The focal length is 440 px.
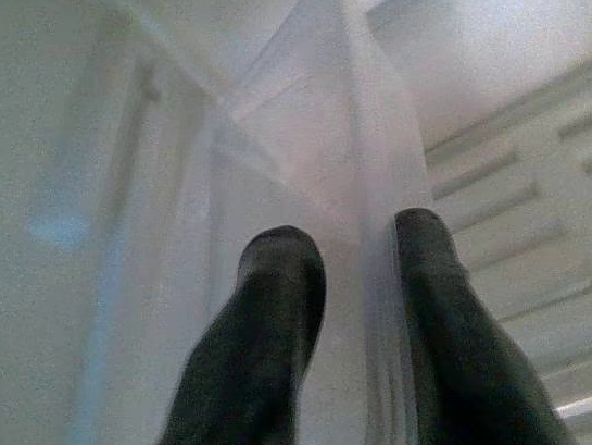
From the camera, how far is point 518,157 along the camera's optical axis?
10.89 inches

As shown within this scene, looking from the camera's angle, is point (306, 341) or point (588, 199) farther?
point (588, 199)

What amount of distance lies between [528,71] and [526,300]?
0.151 meters

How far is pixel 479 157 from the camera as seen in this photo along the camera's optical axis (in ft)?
0.962

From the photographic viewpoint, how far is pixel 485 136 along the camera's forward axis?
0.298 m

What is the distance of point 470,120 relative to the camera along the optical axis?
298 millimetres

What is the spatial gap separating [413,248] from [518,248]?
0.640 ft

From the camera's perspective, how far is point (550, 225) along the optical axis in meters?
0.243

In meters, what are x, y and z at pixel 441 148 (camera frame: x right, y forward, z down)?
(0.106, 0.312, -0.054)

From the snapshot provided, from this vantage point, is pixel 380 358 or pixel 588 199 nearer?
pixel 380 358

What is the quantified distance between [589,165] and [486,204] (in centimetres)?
6.1

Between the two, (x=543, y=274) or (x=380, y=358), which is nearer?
(x=380, y=358)

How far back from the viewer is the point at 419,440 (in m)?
0.064

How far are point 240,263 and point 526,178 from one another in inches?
9.59

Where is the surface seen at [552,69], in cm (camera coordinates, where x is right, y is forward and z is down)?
(16.7, 27.5, -10.0)

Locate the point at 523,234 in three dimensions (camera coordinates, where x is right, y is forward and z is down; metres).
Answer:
(0.134, 0.249, 0.007)

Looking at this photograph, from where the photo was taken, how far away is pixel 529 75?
27.7 centimetres

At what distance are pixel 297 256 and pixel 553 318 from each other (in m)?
0.197

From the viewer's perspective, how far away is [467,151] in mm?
300

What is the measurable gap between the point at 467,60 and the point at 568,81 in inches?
2.98

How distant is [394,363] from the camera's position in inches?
2.93
